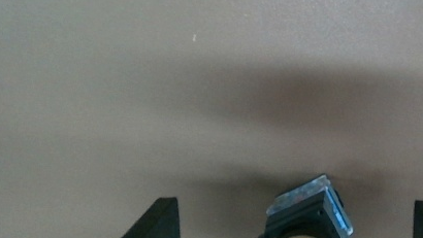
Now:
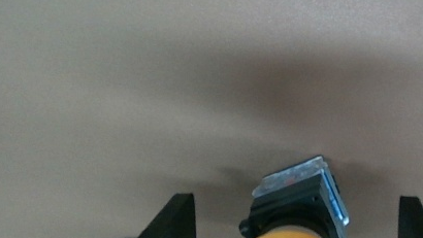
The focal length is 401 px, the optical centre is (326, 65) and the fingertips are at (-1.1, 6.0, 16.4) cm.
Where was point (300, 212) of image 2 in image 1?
[308, 224]
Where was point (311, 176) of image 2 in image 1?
[316, 193]
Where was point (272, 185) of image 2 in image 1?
[284, 204]
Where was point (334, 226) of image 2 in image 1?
[339, 235]
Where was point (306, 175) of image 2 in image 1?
[312, 193]
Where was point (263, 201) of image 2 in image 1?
[276, 218]
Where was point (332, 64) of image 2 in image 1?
[330, 88]
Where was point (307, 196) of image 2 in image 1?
[313, 210]
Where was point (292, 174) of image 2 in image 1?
[300, 193]
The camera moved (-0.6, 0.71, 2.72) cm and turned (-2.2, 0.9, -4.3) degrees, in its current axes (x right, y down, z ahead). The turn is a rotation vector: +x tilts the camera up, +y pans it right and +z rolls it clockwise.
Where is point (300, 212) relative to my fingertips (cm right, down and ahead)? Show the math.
Match in image 1: (308, 224)
Lens distortion: small
With the camera's turn undone = (308, 224) rotated by (2.2, -0.9, 4.3) degrees = (291, 205)
Shift in x = 291 - 300 = -9 px, too small to triangulate
Estimated depth ≈ 15.3 cm
Right of the camera = (x - centre x) * depth / focal length = (300 - 326) * 15.3 / 401 = -1.0 cm
Down from the camera = (y - centre y) * depth / focal length = (212 - 65) * 15.3 / 401 = 5.6 cm
Offset = (right, down, depth) - fingertips = (-1.0, 5.6, 15.3) - (-1.1, 6.0, 16.4) = (0.1, -0.4, -1.1) cm
Between the fingers? yes
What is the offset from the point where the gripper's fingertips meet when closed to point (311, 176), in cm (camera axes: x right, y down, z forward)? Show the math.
Match in image 1: (316, 193)
Lens distortion: small
With the camera's turn undone = (316, 193) rotated by (2.2, -0.9, 4.3) degrees = (301, 175)
Shift in x = 301 - 311 = -10 px
Pixels from centre = 301 - 326 = -25 px
Depth = (focal length * move right - pixels from centre * move ahead) / shift = (401 * (-0.6) - (-25) * 2.72) / (-10) = (-240.6 - (-68)) / (-10) = -172.6 / (-10) = 17.3 cm
Right of the camera = (x - centre x) * depth / focal length = (311 - 326) * 17.3 / 401 = -0.6 cm
Down from the camera = (y - centre y) * depth / focal length = (176 - 65) * 17.3 / 401 = 4.8 cm
Offset = (right, down, depth) - fingertips = (-0.6, 4.8, 17.3) - (-1.1, 6.0, 16.4) = (0.5, -1.2, 0.9) cm
Between the fingers? maybe
